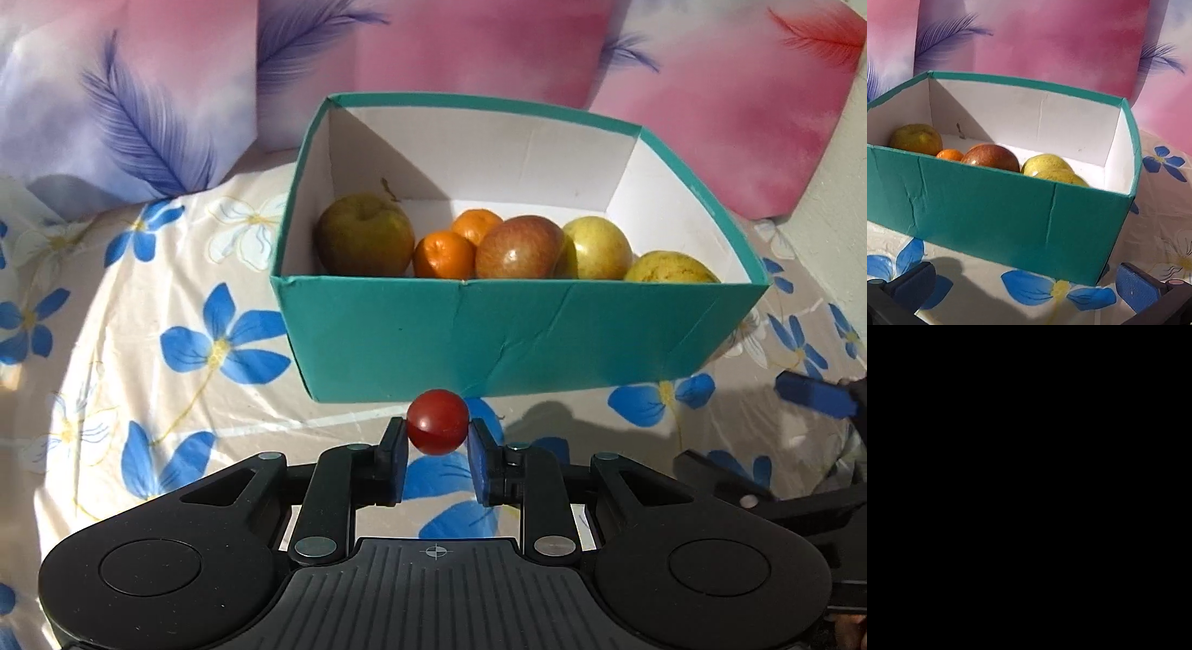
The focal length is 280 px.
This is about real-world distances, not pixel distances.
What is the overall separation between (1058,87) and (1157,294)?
0.30 meters

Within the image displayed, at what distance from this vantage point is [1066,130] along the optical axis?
0.38m

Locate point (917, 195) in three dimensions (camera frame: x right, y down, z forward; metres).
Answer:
(-0.093, 0.025, 0.220)

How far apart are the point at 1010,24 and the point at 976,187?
366 mm

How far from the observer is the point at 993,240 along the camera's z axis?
22.8cm

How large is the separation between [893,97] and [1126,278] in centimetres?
33.1

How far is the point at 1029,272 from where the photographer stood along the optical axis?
9.54 inches

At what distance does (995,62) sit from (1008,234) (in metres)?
0.37

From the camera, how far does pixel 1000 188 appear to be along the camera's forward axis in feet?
0.64

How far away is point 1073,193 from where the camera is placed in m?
0.18

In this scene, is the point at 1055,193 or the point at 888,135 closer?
the point at 1055,193

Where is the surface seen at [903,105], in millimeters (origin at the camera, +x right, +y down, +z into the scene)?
(-168, -81, 347)

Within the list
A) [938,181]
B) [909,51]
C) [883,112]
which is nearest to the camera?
[938,181]

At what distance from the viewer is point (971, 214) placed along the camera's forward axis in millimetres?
216

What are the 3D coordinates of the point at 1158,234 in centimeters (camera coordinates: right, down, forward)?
(14.9, 8.0, 29.2)

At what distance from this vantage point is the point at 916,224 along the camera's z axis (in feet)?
0.81

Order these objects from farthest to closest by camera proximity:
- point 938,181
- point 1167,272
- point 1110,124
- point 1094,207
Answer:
point 1110,124 → point 1167,272 → point 938,181 → point 1094,207

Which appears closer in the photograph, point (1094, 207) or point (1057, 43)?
point (1094, 207)

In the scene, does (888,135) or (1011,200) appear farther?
(888,135)

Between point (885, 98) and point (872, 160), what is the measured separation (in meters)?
0.13

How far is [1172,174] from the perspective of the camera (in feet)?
1.32

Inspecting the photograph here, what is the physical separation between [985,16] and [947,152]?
0.28 metres

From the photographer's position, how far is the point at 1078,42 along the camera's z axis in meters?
0.46
